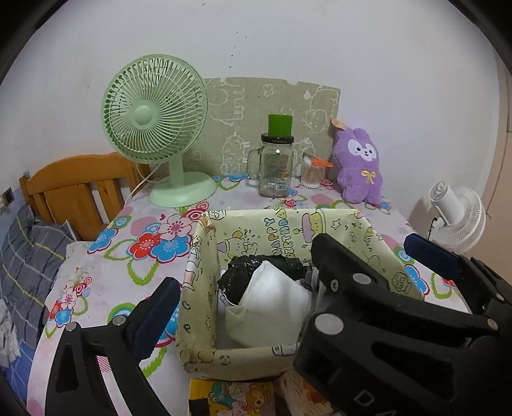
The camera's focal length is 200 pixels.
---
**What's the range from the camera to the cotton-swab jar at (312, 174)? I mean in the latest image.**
483 mm.

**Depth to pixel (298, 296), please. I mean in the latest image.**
194 mm.

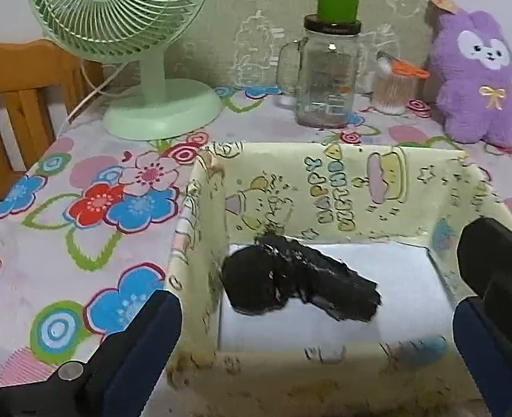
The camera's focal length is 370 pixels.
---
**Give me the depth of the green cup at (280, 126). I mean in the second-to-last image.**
369 mm.

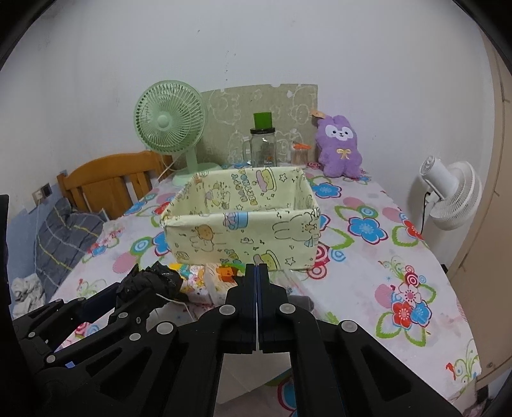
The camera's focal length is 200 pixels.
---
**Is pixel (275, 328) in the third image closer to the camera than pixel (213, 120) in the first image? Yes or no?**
Yes.

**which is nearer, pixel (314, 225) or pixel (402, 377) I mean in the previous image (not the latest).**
Pixel (402, 377).

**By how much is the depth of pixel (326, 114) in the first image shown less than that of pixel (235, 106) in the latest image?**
129 mm.

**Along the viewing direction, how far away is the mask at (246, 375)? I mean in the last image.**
150 mm.

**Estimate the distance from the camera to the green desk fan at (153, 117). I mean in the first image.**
260 mm.

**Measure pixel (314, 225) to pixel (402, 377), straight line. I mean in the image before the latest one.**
146 mm.

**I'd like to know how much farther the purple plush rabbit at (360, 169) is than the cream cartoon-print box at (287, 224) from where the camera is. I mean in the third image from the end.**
202 mm.

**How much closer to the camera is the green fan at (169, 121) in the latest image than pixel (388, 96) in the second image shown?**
75 mm.

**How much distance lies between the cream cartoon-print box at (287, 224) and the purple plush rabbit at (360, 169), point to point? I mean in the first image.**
324 mm.

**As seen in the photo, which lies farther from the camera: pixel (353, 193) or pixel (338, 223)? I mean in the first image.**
Pixel (353, 193).

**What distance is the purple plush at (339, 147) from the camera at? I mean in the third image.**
506 mm.

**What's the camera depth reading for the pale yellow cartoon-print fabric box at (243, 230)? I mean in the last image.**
226 mm.

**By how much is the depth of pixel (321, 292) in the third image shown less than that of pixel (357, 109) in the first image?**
218 mm.

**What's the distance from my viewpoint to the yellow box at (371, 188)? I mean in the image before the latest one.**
257 mm.

